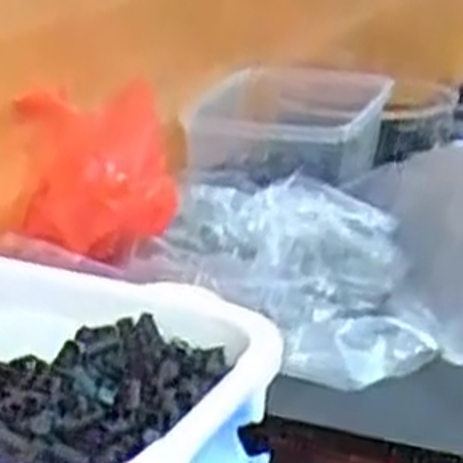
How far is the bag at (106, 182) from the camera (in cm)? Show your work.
Edge pixels: (117, 91), (116, 261)
Real size ≈ 12.3 cm
Size in the image = sqrt((117 - 116)^2 + (261 - 91)^2) = 170 px
Focal length ≈ 1120 px
Depth = focal length * real size / size in the image = 1120 * 12.3 / 170 = 81.0 cm
